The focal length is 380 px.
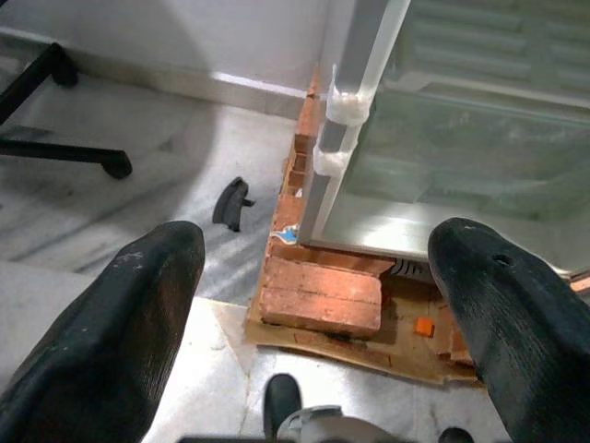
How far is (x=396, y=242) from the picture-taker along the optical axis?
1.832 feet

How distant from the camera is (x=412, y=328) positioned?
2.419ft

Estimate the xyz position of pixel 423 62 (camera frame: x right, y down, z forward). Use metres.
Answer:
(0.125, -0.159, 0.358)

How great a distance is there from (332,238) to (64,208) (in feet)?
2.04

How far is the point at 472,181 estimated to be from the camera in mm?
528

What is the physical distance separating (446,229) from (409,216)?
50.1 cm

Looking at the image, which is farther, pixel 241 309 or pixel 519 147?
pixel 241 309

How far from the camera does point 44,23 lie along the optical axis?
0.82 m

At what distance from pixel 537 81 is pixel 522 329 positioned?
0.39m

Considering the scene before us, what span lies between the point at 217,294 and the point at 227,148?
35.4cm

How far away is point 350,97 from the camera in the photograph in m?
0.28

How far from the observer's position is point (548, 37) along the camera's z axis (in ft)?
1.26

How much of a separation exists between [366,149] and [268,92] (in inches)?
18.53

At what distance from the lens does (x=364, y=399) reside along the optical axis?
0.69 metres

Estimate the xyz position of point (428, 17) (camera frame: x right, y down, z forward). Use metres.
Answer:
(0.139, -0.218, 0.384)

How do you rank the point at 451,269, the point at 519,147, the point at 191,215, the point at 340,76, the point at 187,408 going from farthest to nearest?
1. the point at 191,215
2. the point at 187,408
3. the point at 519,147
4. the point at 340,76
5. the point at 451,269

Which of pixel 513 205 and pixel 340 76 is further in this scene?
pixel 513 205

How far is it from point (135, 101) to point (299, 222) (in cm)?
61.9

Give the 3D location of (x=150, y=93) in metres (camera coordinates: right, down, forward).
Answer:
(-0.364, -0.328, 0.921)

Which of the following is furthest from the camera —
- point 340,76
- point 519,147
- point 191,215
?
point 191,215

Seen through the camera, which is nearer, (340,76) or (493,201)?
(340,76)

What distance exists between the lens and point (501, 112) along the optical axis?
38.1 cm

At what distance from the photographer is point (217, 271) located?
2.523 ft
